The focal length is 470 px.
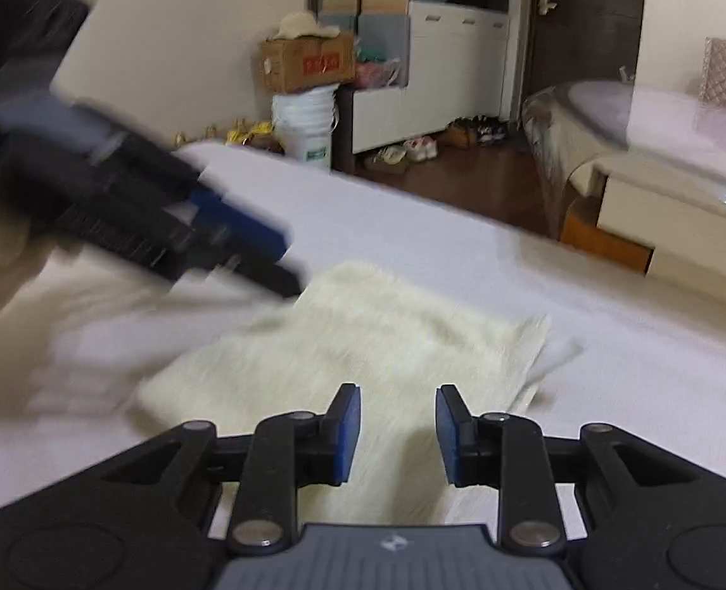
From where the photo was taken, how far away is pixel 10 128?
0.435 ft

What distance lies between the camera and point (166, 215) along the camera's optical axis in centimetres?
16.4

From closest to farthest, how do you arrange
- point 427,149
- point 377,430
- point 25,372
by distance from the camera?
point 377,430, point 25,372, point 427,149

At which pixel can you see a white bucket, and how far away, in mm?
(306, 130), 2068 mm

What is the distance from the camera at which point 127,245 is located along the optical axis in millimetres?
155

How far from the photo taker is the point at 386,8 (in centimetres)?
218.5

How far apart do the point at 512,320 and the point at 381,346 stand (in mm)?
92

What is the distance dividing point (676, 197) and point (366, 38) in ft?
8.11

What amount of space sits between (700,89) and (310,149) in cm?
167.5

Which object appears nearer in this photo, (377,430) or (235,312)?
(377,430)

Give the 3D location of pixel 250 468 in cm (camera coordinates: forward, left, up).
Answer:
(7.5, 2.0, -2.9)

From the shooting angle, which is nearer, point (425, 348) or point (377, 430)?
point (377, 430)

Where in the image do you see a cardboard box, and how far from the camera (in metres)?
(306,61), 1.912 metres

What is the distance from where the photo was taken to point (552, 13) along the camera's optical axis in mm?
2739

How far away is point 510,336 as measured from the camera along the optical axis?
225 millimetres

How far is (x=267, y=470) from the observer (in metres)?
0.07

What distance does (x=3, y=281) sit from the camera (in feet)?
0.56

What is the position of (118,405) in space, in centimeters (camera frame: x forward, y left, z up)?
(20.3, 11.9, -5.4)
